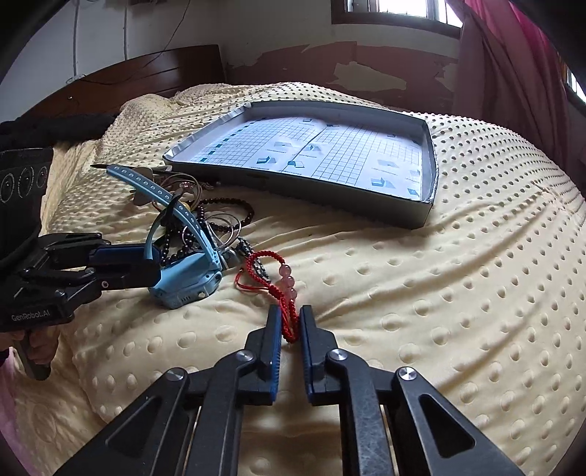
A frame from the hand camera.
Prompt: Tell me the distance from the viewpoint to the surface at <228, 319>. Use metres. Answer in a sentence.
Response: The estimated depth of the surface at <228, 319> from the camera is 0.121 m.

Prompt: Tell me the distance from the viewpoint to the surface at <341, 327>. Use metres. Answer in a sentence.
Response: The estimated depth of the surface at <341, 327> from the camera is 0.113 m.

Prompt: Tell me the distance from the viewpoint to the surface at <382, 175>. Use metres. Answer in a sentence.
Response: The estimated depth of the surface at <382, 175> from the camera is 0.235 m.

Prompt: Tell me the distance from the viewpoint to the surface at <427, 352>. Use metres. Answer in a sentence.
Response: The estimated depth of the surface at <427, 352> from the camera is 0.095 m.

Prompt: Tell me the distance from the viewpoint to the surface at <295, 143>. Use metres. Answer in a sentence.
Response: The estimated depth of the surface at <295, 143> from the camera is 0.301 m.

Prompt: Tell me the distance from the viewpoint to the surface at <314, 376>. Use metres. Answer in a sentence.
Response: The estimated depth of the surface at <314, 376> from the camera is 0.070 m.

